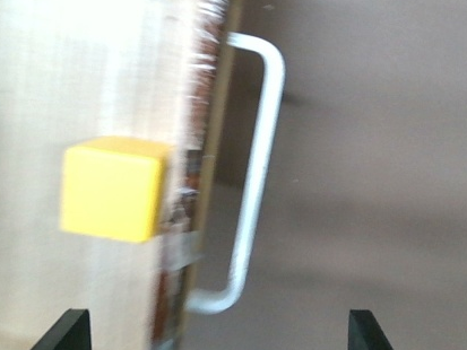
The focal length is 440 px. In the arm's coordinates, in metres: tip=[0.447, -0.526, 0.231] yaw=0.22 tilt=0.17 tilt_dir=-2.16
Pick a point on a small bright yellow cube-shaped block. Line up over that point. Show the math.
Small bright yellow cube-shaped block: at (113, 176)
Where the gripper would land: (271, 173)
Error right in the image ≈ -0.073 m
Error up in the image ≈ 0.038 m
Image right, in the arm's axes = (cos(yaw), sin(yaw)) = (cos(0.22), sin(0.22)) = (0.976, 0.218)
Image up, in the arm's axes = (-sin(yaw), cos(yaw)) = (-0.218, 0.976)
Move = error right · image right + error up · image up = -0.073 · (0.976, 0.218) + 0.038 · (-0.218, 0.976) = (-0.080, 0.021) m
Goal = tip + move = (0.447, -0.526) + (-0.080, 0.021) = (0.367, -0.505) m
Distance to move = √((-0.080)² + 0.021²) = 0.083 m
Lined up to begin with (within 0.02 m)? 0.083 ≥ 0.02, so no
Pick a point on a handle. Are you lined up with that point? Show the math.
Handle: at (206, 302)
Where the gripper would land: (271, 173)
Error right in the image ≈ -0.028 m
Error up in the image ≈ -0.045 m
Image right, in the arm's axes = (cos(yaw), sin(yaw)) = (cos(0.22), sin(0.22)) = (0.976, 0.218)
Image up, in the arm's axes = (-sin(yaw), cos(yaw)) = (-0.218, 0.976)
Move = error right · image right + error up · image up = -0.028 · (0.976, 0.218) + (-0.045) · (-0.218, 0.976) = (-0.018, -0.050) m
Goal = tip + move = (0.447, -0.526) + (-0.018, -0.050) = (0.429, -0.576) m
Distance to move = √((-0.018)² + (-0.050)²) = 0.053 m
Lined up (within 0.02 m)? 0.053 ≥ 0.02, so no
